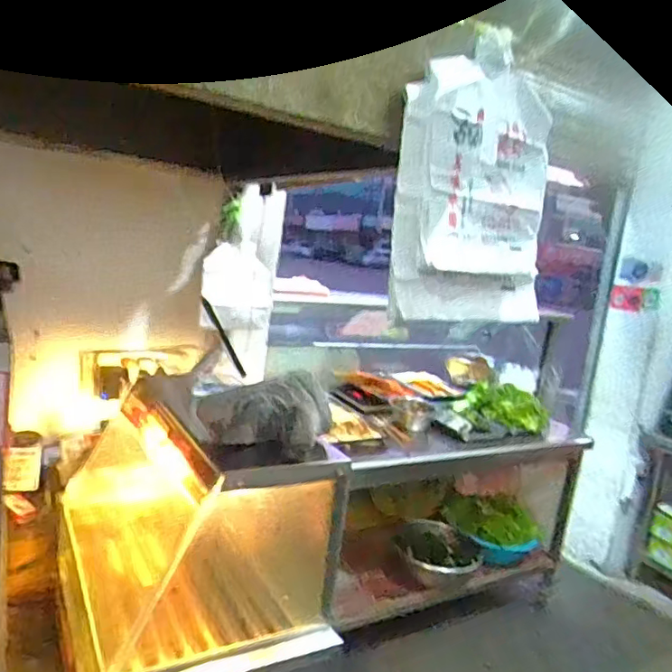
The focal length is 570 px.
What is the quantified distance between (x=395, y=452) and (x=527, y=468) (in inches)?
34.53

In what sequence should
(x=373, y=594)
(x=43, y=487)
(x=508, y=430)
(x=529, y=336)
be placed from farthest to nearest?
(x=529, y=336)
(x=508, y=430)
(x=373, y=594)
(x=43, y=487)

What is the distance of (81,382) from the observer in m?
1.518

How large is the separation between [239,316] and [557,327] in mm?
1675

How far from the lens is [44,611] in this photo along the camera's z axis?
3.612 feet

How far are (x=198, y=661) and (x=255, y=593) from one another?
0.609ft

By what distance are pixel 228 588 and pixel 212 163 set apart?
1057mm

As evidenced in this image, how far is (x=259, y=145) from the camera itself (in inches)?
57.38

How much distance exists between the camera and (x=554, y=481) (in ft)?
8.872

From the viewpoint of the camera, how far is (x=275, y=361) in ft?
8.661

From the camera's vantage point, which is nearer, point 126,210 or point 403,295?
point 403,295

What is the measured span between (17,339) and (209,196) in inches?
23.86

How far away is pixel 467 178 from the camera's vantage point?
0.699 meters

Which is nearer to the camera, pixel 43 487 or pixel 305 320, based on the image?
pixel 43 487

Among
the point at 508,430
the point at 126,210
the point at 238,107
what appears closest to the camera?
the point at 238,107

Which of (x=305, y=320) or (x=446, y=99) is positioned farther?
(x=305, y=320)

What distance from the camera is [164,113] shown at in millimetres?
1474

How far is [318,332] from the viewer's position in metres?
2.633

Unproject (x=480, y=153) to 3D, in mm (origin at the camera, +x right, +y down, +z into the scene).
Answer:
(178, -225, 698)

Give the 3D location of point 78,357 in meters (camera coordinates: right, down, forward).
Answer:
(-0.683, 0.056, 1.505)

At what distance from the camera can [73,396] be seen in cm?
151.1

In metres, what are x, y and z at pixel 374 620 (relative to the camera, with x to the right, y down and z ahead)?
(0.143, 1.064, 2.122)

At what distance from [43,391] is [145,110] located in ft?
2.544
